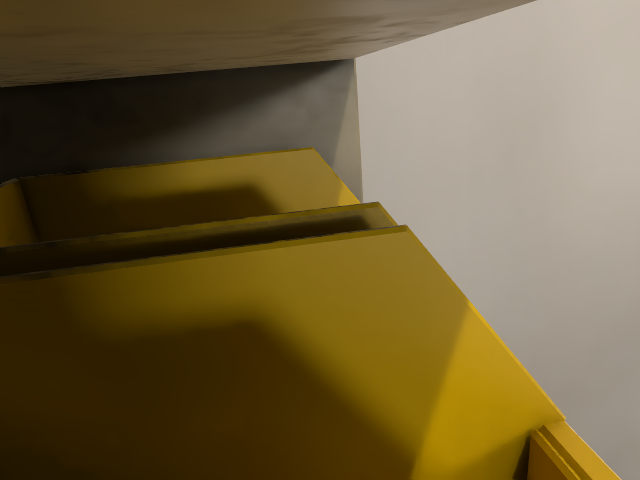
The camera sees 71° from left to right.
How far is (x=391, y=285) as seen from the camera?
104 millimetres

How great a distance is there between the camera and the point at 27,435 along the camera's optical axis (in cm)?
10.2

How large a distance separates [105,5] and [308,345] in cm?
7.7

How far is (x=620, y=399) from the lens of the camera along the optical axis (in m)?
0.580

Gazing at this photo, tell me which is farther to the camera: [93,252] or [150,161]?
[150,161]

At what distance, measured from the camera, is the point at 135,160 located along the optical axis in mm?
268

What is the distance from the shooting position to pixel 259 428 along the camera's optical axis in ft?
0.364

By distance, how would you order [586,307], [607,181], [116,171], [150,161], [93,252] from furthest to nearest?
1. [586,307]
2. [607,181]
3. [150,161]
4. [116,171]
5. [93,252]

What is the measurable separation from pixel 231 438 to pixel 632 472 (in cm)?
74.1

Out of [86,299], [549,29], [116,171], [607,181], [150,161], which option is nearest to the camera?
[86,299]

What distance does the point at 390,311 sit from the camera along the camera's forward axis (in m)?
0.106

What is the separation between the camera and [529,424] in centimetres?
12.4

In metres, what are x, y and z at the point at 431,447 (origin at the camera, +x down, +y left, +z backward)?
(0.056, -0.030, -0.121)

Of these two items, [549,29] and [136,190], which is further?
[549,29]

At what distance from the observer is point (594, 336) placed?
541mm

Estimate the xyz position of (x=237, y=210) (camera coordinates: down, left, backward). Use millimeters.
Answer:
(-16, 46, -250)

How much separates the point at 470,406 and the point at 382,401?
0.97 inches

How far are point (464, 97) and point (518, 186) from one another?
11.1 centimetres

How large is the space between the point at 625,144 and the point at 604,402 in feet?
1.080

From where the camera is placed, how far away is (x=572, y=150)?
46.2 cm

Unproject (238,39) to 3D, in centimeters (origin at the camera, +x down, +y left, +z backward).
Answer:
(-5.4, 2.2, -12.2)

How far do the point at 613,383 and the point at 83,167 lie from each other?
2.082 ft
